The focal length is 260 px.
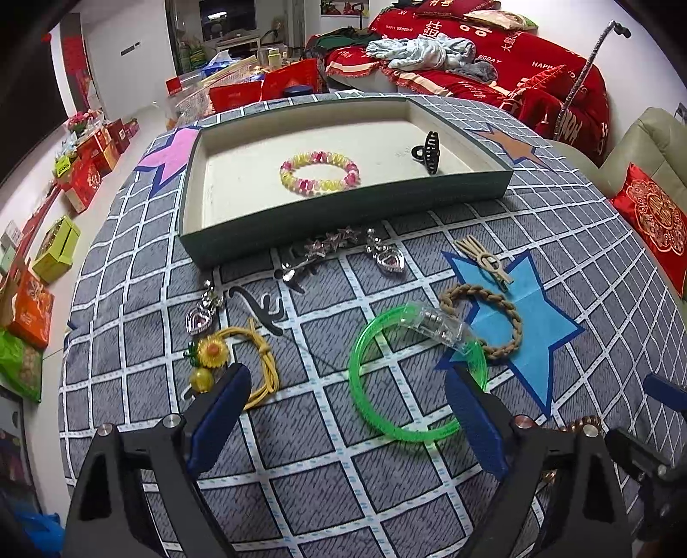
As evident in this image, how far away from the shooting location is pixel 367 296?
6.38 inches

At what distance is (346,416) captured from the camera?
0.124m

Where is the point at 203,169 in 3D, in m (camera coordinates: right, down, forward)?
(-0.157, -0.136, 0.237)

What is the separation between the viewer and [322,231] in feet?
0.607

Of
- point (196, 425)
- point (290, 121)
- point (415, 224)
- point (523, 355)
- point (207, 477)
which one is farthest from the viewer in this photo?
point (290, 121)

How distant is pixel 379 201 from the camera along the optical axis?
180mm

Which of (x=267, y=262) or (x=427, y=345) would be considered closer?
(x=427, y=345)

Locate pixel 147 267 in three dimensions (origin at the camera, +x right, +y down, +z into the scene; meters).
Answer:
(-0.163, -0.022, 0.171)

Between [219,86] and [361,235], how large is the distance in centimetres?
73.4

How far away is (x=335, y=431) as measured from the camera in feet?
0.391

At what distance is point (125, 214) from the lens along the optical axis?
0.700 ft

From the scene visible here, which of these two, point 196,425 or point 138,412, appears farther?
point 138,412

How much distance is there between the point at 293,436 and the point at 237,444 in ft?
0.101

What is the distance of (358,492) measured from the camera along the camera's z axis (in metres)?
0.102

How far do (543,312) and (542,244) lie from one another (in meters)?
0.080

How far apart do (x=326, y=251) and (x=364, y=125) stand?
0.230 meters

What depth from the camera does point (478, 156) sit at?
23.6 centimetres

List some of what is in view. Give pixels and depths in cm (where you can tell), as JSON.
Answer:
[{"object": "pink-yellow bead bracelet", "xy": [320, 173]}, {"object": "braided brown ring", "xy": [483, 320]}, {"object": "yellow flower hair tie", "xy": [212, 352]}, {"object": "green bangle", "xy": [412, 378]}, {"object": "beige clip", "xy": [483, 260], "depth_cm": 17.8}, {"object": "red sofa", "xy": [494, 56]}]
